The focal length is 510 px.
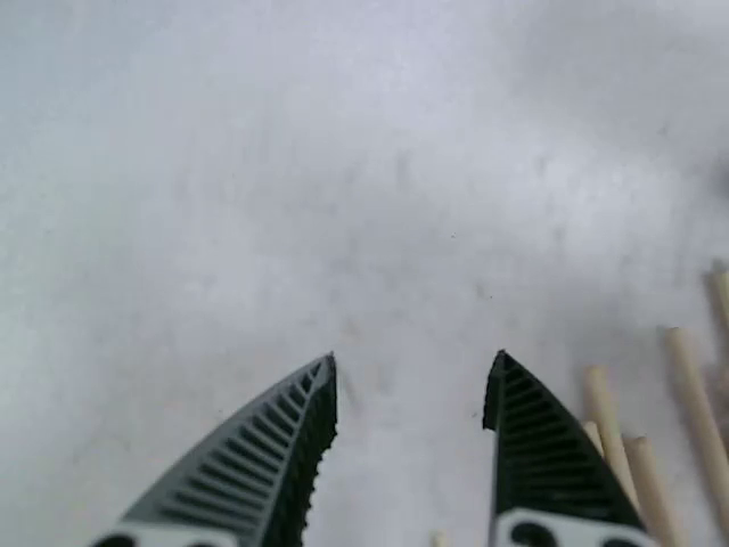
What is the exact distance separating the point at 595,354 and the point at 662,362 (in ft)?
0.07

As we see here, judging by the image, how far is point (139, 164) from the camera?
226 mm

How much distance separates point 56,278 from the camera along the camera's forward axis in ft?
0.70

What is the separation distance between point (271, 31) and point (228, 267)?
0.385 ft

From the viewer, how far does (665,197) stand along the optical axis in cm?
18.8

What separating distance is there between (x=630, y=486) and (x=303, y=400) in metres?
0.11

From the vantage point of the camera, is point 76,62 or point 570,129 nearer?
point 570,129

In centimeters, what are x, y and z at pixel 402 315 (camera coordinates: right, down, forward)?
(1.4, 1.5, 18.7)

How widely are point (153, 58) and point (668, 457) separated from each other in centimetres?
26.6

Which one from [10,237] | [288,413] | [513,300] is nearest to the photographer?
[288,413]

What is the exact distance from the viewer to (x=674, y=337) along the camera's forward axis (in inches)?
6.74

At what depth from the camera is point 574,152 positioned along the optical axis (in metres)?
0.20

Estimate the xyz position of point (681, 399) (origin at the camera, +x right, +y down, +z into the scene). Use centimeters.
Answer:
(10.1, 4.0, 16.5)

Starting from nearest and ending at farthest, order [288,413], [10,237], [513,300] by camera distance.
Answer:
[288,413] → [513,300] → [10,237]

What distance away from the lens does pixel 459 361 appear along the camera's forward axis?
7.03 inches

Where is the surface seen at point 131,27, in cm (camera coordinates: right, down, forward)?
(-11.6, -12.1, 25.5)

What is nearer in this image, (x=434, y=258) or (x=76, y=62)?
(x=434, y=258)

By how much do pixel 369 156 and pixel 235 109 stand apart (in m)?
0.07

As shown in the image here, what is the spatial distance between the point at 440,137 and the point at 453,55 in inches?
1.62

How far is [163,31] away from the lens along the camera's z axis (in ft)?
0.82

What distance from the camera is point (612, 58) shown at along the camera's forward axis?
210 mm

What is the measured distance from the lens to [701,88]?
20.0cm
